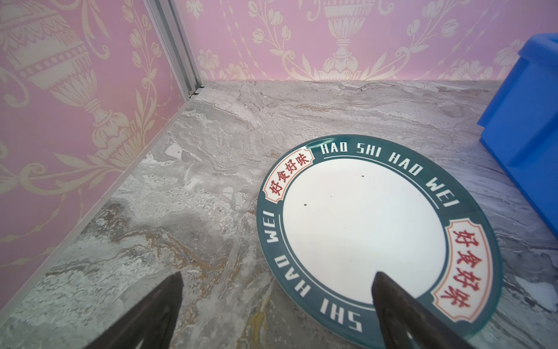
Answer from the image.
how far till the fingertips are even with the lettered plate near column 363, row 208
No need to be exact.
3 inches
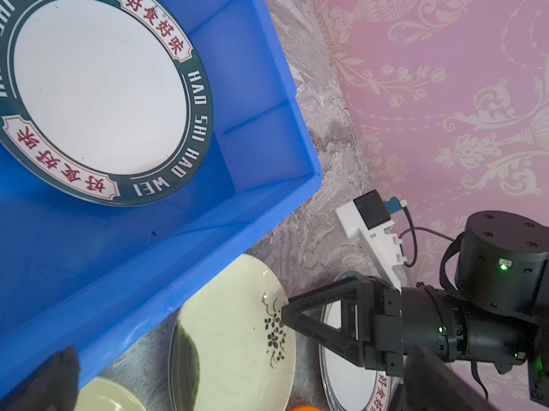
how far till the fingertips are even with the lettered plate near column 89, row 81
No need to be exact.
7 inches
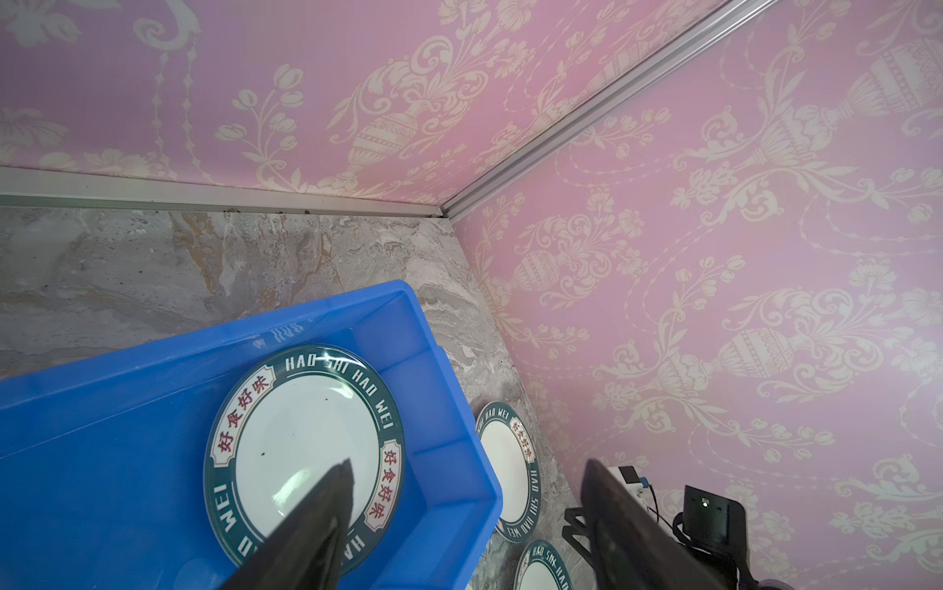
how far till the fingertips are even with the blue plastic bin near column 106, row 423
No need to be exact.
4 inches
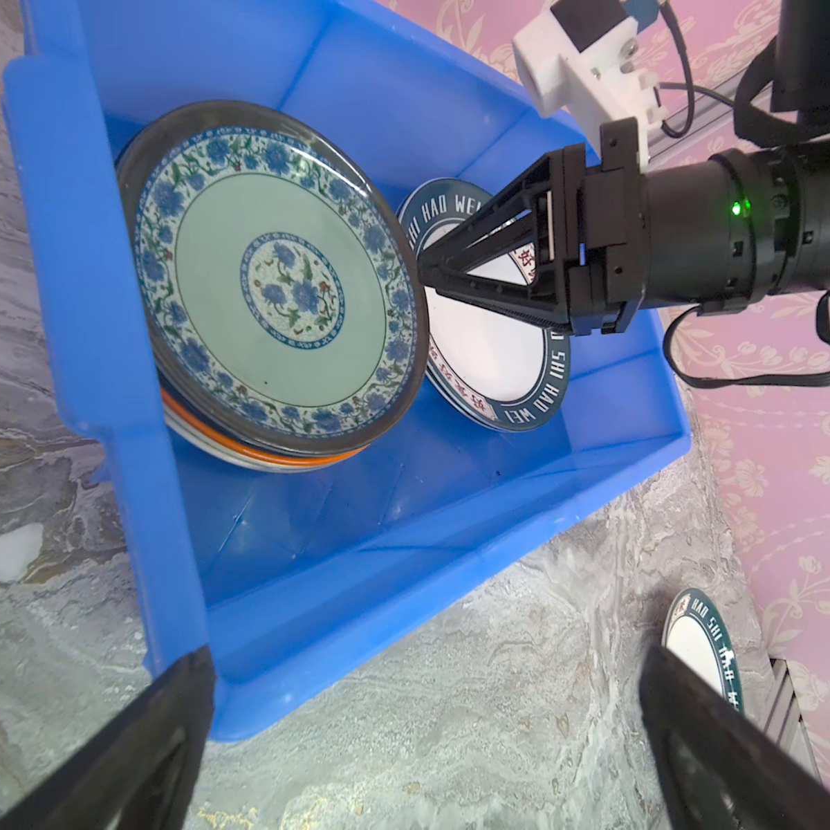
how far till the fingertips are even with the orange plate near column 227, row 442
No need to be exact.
4 inches
